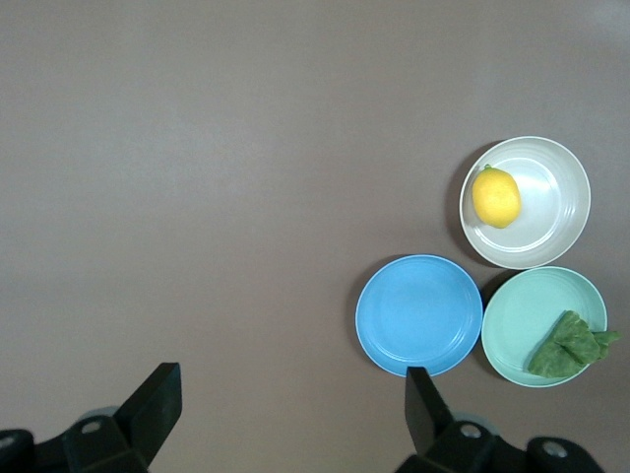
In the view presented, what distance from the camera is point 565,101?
569mm

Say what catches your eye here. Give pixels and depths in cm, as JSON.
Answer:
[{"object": "mint plate", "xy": [523, 324], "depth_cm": 61.0}, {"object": "lettuce", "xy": [570, 344], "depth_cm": 60.0}, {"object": "lemon", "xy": [497, 197], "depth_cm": 52.6}, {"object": "beige plate", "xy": [552, 236], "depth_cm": 58.5}]

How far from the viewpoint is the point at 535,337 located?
61.3 cm

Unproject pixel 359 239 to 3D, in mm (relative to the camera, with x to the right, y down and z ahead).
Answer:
(65, -1, 596)

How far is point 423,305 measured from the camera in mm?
604

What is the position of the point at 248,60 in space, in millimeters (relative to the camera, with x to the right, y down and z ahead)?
(-102, -264, 556)

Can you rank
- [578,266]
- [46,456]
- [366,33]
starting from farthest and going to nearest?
[578,266] → [366,33] → [46,456]

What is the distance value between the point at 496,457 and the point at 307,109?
21.07 inches

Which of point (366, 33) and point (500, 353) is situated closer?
point (366, 33)

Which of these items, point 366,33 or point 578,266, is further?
point 578,266

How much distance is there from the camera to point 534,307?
1.990 feet

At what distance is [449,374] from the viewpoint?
627 mm

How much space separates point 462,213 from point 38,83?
0.657 m

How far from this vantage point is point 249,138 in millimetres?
572

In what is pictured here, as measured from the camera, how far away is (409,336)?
2.000 feet

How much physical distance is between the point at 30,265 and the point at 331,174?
0.494 m

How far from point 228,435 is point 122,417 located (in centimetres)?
59.9

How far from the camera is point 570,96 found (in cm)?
56.8
